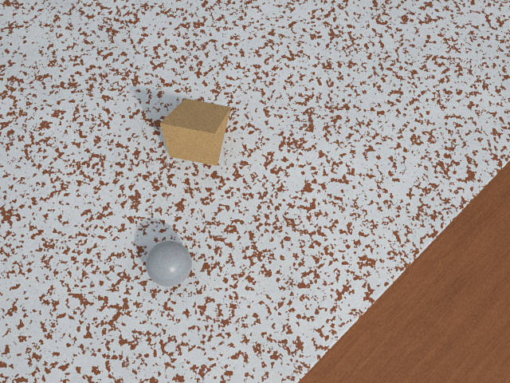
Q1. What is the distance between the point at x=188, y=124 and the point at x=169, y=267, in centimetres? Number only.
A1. 13.2

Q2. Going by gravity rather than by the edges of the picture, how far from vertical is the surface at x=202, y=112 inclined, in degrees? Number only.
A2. 42

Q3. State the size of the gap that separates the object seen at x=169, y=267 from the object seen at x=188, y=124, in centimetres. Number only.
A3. 9.2

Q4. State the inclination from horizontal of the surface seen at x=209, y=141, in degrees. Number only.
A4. 90

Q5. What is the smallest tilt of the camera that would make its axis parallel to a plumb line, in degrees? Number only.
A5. 20

